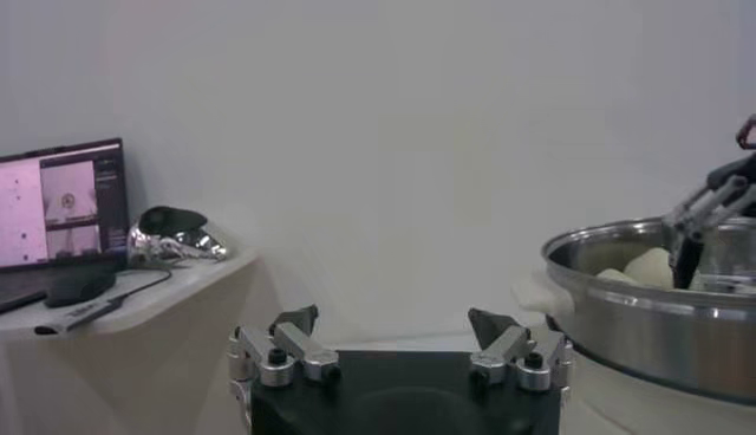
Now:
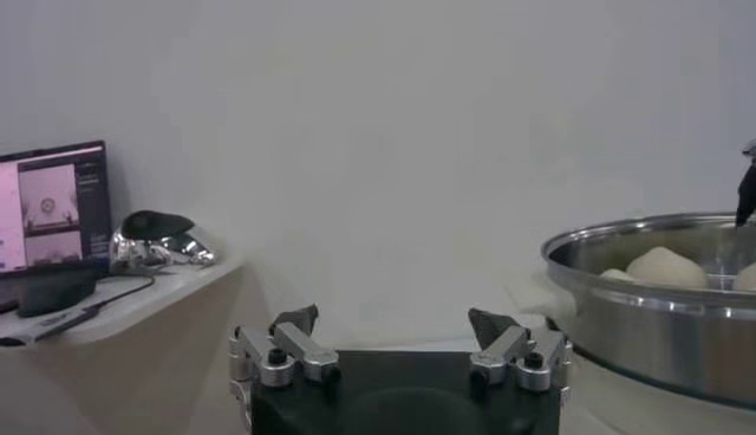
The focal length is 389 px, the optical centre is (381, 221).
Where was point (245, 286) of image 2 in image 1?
[256, 280]
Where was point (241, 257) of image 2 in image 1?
[253, 252]
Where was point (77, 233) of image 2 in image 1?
[96, 227]
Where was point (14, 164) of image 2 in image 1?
[37, 161]
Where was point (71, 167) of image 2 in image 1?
[90, 163]
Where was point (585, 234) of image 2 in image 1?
[585, 235]
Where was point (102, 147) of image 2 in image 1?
[119, 144]
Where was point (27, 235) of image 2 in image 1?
[49, 229]
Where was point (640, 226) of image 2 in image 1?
[639, 227]
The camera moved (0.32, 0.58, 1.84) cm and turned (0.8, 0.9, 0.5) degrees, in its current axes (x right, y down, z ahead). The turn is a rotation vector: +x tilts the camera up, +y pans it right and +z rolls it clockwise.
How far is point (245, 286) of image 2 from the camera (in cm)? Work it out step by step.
In image 1: (256, 280)
Lens distortion: small
Corrected for the turn = (256, 280) rotated by (-0.8, -0.9, -0.5) degrees = (249, 287)
Shift in x = 249 − 245 = 4 px, too small to triangulate
Depth by eye ≈ 71.2 cm
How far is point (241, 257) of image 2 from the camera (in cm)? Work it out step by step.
In image 1: (253, 252)
Lens distortion: small
Corrected for the turn = (253, 252) rotated by (-0.8, -0.9, -0.5) degrees = (246, 259)
Shift in x = 246 − 241 = 5 px, too small to triangulate
Depth by eye ≈ 70.6 cm
